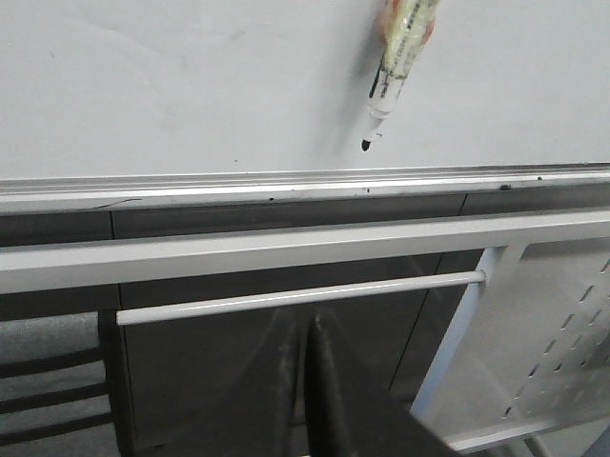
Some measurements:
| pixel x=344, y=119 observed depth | 10.5 inches |
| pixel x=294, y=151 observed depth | 10.6 inches |
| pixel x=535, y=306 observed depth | 18.5 inches |
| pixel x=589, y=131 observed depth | 12.9 inches |
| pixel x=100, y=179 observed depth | 9.7 inches |
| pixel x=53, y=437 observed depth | 13.9 inches |
